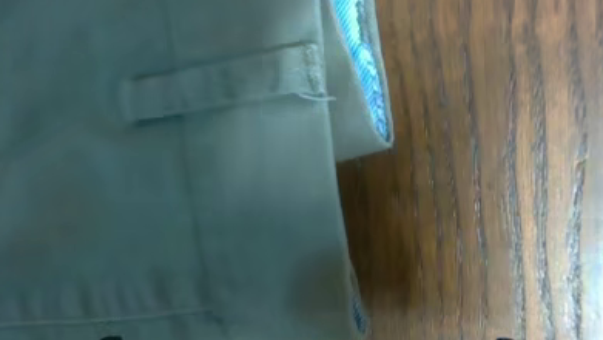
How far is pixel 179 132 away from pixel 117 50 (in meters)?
0.03

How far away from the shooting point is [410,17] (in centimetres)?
11.4

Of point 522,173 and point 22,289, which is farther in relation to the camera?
point 22,289

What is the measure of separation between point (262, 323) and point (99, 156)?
58mm

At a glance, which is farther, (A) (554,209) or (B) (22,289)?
(B) (22,289)

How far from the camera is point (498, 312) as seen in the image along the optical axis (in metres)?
0.12

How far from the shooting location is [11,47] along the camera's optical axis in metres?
0.13

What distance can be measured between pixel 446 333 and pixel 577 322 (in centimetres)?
3.0

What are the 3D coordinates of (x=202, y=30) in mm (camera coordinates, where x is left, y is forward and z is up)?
(22, 113, 31)

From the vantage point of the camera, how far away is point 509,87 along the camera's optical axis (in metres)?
0.11

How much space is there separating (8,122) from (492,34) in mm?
125

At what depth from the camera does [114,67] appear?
0.12m

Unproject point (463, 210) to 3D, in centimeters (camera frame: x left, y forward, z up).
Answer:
(-3.8, 11.8, -1.0)

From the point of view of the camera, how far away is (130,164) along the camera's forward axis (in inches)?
4.82

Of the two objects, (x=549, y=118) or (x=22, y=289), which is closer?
(x=549, y=118)

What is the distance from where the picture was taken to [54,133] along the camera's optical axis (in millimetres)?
131

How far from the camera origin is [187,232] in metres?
0.12

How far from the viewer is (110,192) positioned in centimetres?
12.6

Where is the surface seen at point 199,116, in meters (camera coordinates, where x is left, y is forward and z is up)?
(0.023, 0.114, 0.012)

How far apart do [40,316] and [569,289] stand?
0.14 m

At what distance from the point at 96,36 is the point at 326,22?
5.7 cm
